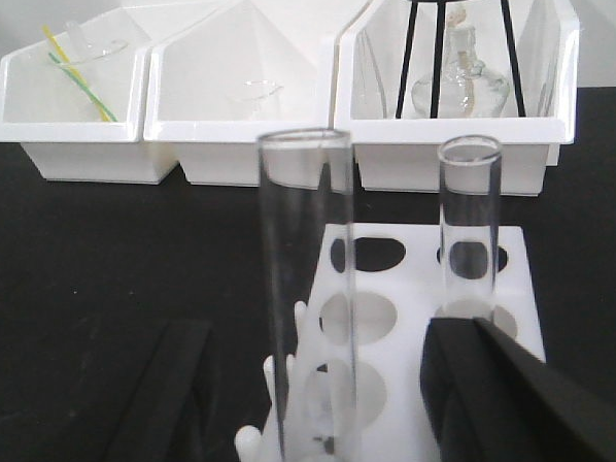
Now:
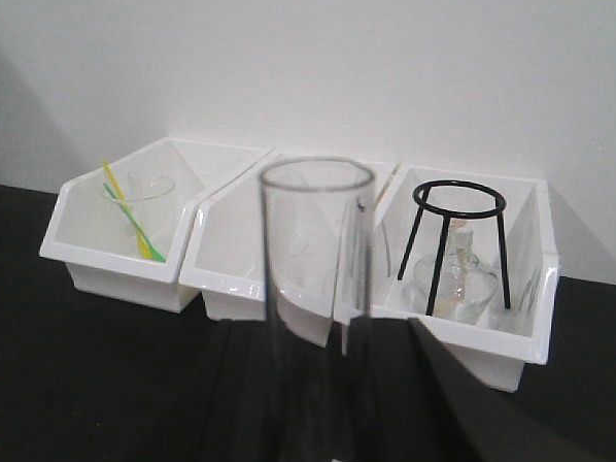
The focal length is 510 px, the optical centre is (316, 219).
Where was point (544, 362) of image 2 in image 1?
[571, 141]
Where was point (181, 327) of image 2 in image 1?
[160, 194]
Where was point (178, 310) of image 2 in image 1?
[156, 181]
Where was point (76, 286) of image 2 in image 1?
[44, 176]
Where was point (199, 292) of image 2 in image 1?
[175, 160]
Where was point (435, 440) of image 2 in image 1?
on the gripper
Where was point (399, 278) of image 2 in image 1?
[397, 117]
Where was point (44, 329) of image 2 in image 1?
[13, 217]
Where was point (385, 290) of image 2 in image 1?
[383, 126]
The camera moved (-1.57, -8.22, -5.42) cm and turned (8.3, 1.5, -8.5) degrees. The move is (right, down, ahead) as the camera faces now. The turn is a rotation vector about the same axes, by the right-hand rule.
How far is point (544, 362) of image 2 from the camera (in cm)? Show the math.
Match in image 1: (571, 141)
Lens distortion: small
Without the rotation = (571, 141) rotated by (-8.3, -1.5, 8.5) degrees = (556, 252)
Shift in y = 252 - 362 = -110 px
Pixels from centre = 252 - 219 = 33 px
Depth = (focal length * move down - pixels from centre * move ahead) / shift = (510 * (-8.22) - 33 * (-5.42)) / (-110) = (-4192.2 - (-178.86)) / (-110) = -4013.34 / (-110) = 36.5 cm
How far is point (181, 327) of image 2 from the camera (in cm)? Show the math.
Match in image 1: (160, 194)
Lens distortion: small
Without the rotation = (160, 194) rotated by (-8.3, -1.5, 8.5) degrees = (145, 244)
Shift in y = 244 - 327 = -83 px
Pixels from centre = 244 - 219 = 25 px
Depth = (focal length * move down - pixels from centre * move ahead) / shift = (510 * (-8.22) - 25 * (-5.42)) / (-83) = (-4192.2 - (-135.5)) / (-83) = -4056.7 / (-83) = 48.9 cm
